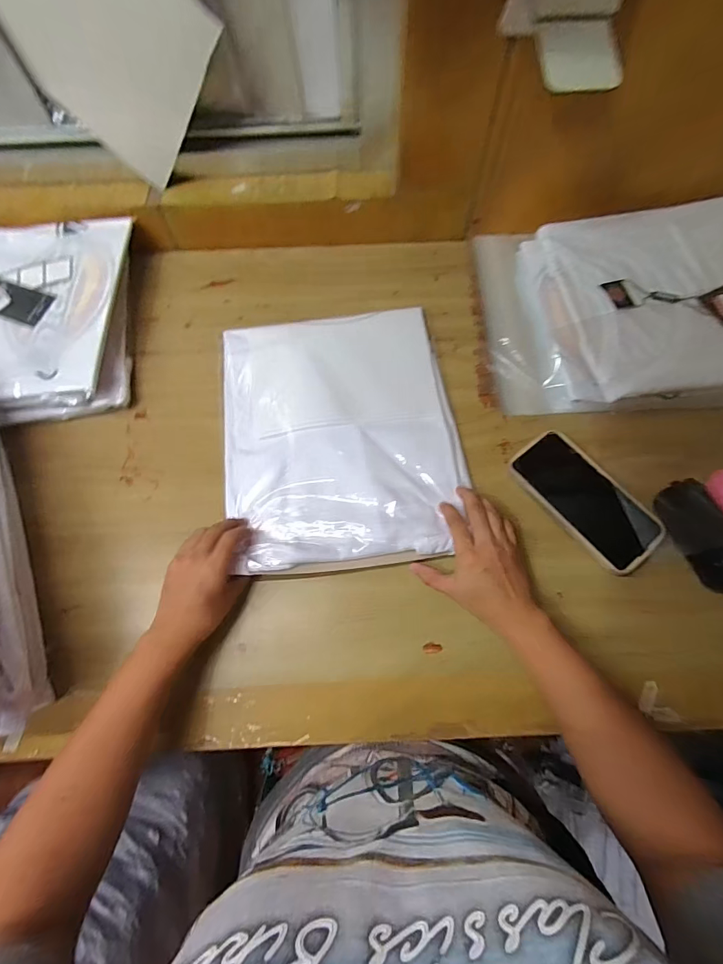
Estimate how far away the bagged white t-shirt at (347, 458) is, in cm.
47.2
